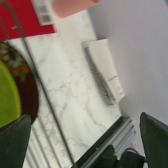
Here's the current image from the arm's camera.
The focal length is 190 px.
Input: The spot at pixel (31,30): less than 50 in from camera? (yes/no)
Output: Yes
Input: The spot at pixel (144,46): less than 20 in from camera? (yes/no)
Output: No
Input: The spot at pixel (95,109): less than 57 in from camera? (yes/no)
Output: Yes
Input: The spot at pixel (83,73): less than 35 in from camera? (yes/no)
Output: Yes
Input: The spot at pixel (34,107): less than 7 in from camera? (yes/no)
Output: No
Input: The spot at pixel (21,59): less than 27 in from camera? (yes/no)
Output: Yes
